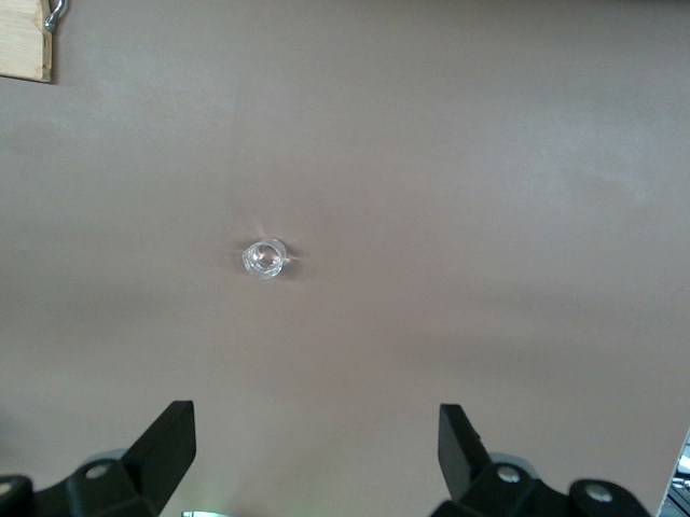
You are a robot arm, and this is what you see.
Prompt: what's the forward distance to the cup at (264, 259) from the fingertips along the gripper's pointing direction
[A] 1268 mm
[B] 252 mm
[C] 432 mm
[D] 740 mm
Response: C

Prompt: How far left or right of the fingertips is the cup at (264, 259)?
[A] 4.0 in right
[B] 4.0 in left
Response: B

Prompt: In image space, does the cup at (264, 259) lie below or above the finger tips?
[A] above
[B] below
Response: A

